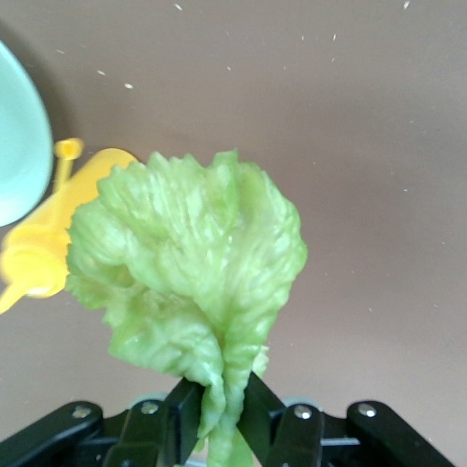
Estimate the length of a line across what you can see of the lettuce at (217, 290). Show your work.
Real span ≈ 7.3 cm
Opposite edges: (130, 362), (299, 225)
Apparent span = √((299 - 130)² + (362 - 225)²) = 218 px
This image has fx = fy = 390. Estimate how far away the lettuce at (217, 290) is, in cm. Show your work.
Depth = focal length · real span / apparent span = 390 · 7.3 / 218 = 13.1 cm
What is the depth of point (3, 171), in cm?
34.6
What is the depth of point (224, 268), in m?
0.126
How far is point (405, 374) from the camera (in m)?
0.480
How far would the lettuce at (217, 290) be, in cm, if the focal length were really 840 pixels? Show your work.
Depth = focal length · real span / apparent span = 840 · 7.3 / 218 = 28.1 cm
